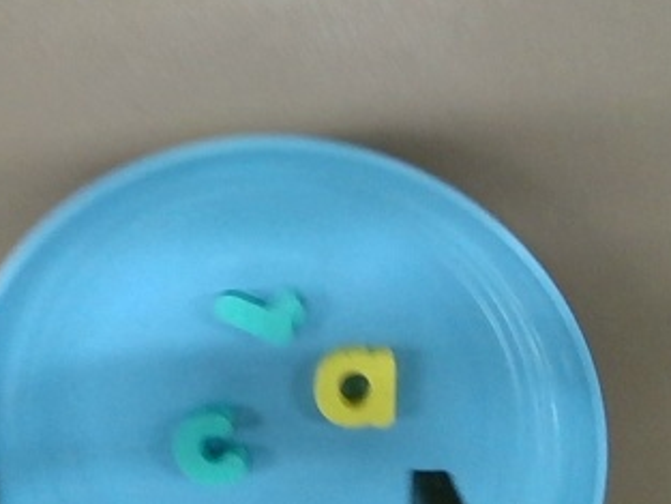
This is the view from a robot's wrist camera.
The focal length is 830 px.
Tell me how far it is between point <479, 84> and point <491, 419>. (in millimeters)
Just about 104 millimeters.
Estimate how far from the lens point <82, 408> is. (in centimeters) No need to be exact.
The camera is 27 centimeters from point <82, 408>.
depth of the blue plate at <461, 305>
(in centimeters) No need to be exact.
The camera is 26 centimeters from the blue plate at <461, 305>.
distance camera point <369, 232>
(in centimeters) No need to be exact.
26 centimeters, roughly.
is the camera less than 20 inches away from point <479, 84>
yes
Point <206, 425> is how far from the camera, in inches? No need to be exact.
I'd estimate 11 inches.
